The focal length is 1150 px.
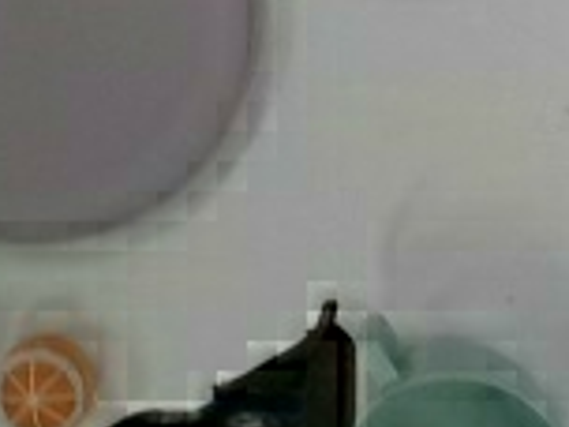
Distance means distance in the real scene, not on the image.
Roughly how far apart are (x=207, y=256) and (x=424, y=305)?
0.387 ft

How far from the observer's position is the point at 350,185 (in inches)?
24.15

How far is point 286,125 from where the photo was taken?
615 millimetres

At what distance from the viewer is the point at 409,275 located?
613mm

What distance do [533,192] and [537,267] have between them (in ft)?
0.13

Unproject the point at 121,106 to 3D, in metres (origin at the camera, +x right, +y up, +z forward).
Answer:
(-0.083, 0.055, 0.600)

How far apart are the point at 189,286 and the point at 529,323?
18.2cm

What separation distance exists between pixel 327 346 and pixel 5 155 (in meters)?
0.48

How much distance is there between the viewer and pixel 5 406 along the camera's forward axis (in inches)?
24.17

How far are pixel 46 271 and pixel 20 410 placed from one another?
0.07 m

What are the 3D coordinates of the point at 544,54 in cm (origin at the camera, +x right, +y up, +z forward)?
(14.0, 8.6, 61.1)

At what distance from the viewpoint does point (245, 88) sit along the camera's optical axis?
0.61 meters

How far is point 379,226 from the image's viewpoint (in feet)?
2.01

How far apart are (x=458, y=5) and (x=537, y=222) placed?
0.12 metres

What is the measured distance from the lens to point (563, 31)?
24.10 inches

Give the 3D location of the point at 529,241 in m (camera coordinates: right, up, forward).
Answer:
(0.131, -0.015, 0.612)

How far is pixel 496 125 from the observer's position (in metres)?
0.61

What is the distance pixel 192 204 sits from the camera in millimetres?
613
